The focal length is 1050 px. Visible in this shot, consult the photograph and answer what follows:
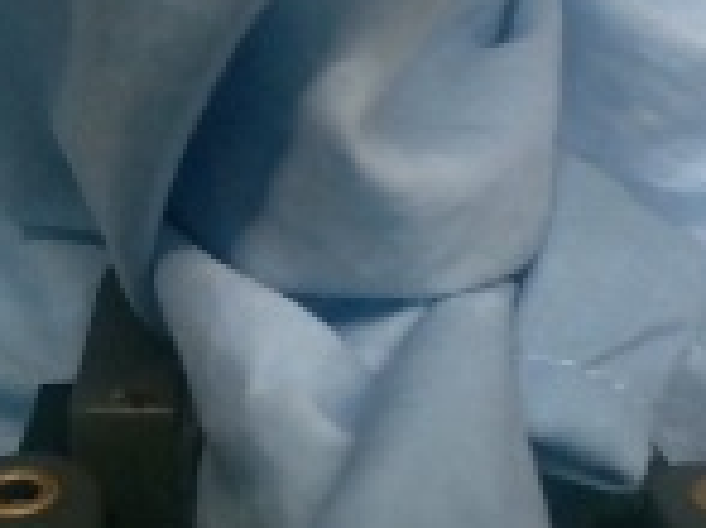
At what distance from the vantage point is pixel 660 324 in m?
0.095

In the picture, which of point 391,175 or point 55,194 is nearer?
point 391,175

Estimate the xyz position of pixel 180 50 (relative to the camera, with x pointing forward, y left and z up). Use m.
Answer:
(0.079, 0.013, 0.016)

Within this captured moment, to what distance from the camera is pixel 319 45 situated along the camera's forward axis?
3.24 inches

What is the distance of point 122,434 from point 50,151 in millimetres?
36

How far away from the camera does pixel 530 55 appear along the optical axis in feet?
0.309

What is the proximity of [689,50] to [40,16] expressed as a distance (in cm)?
6.0

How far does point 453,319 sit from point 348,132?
0.060ft

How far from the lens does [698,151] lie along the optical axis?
10.7 cm

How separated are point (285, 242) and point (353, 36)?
0.019m

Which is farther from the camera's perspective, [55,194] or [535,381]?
[55,194]

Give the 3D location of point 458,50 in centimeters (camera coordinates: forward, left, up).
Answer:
(9.1, -0.9, 1.8)

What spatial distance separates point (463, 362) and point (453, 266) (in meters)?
0.010

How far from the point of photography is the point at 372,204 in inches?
3.44

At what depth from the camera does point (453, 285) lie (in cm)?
9.2

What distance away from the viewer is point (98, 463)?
77 mm

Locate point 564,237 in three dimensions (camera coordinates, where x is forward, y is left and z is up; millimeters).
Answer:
(98, -19, 2)

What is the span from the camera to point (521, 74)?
0.307 ft

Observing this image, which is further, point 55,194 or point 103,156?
point 55,194

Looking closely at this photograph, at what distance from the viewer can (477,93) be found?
92 millimetres

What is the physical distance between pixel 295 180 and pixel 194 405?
0.068ft
